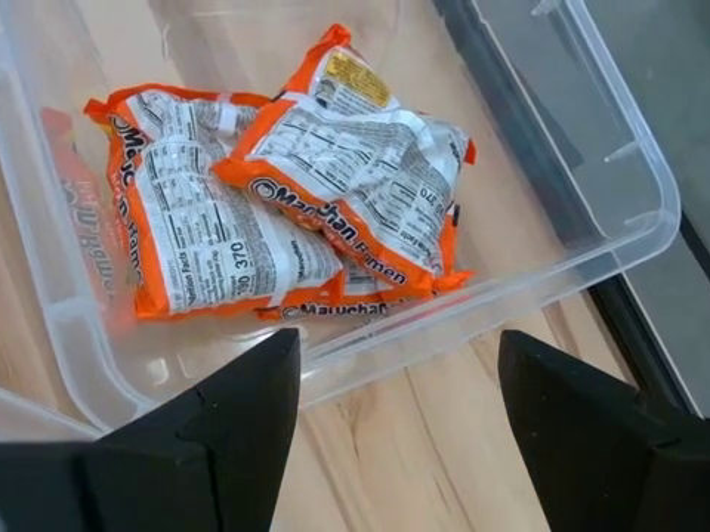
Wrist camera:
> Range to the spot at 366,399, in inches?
12.0 inches.
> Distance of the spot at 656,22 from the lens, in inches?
86.2 inches.
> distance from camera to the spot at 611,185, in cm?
24.4 centimetres.
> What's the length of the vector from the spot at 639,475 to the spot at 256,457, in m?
0.054 metres.
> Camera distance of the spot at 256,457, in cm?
7.5 centimetres.
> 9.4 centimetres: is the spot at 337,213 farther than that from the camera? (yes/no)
Yes.
